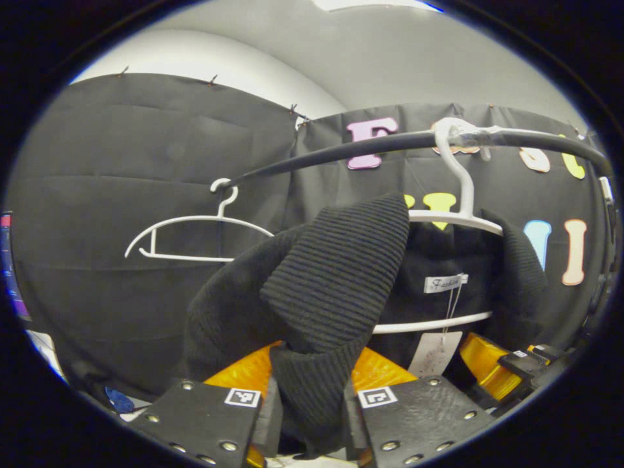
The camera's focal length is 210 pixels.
### For this image, is the point at (285, 146) less than 74 cm away from the camera?
No.

### Camera-to-point at (182, 193) range? Tell me briefly.
Roughly 76.6 cm.

### Is the point at (166, 263) further away from the camera than the point at (233, 241)?
No.

### In this photo, does the point at (368, 185) lie less than 190 cm from the point the shot was taken from?
Yes.

### So how far away from us is the point at (409, 207) in this picture? Tell me briefly.
It's roughly 79.2 cm from the lens.

### how far is the point at (233, 241) from the point at (166, 263) in real life
Tell me briefly.
About 35.8 cm apart.

### For the log: distance between the point at (368, 185) and the point at (182, 193)? Tell me briefly.
Looks like 84.2 cm.

### Let me know the depth of the point at (387, 142). Tell me briefly.
Estimated at 17.1 cm.

